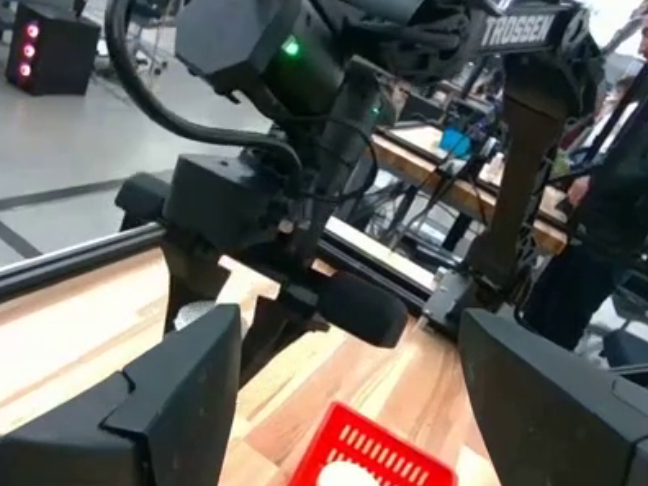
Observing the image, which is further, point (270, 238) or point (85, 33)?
point (85, 33)

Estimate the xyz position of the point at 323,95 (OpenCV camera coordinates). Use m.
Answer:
(-0.001, -0.077, 0.277)

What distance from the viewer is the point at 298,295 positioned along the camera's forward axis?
281mm

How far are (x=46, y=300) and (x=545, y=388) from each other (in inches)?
19.68

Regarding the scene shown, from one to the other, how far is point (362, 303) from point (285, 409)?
0.829 feet

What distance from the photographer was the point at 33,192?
2.315 m

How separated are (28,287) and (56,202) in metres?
2.057

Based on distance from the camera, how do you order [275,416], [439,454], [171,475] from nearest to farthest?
1. [171,475]
2. [275,416]
3. [439,454]

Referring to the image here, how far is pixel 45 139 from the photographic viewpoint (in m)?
2.804

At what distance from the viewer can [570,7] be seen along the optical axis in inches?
16.47

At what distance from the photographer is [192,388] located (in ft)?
0.240

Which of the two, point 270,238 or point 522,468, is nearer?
point 522,468

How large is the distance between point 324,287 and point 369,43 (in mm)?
132

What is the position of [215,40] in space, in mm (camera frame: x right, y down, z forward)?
(-50, -93, 241)

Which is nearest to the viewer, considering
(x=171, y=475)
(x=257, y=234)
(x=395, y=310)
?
(x=171, y=475)

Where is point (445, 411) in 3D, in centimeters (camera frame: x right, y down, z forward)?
(13.5, 18.8, 59.3)

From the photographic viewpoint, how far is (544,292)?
173.5 cm

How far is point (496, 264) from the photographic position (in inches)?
27.27

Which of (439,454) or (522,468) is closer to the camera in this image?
(522,468)

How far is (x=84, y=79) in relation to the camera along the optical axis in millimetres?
3507

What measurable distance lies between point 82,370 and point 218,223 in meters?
0.255

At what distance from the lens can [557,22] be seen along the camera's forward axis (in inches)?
16.41

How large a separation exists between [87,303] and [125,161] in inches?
106.34
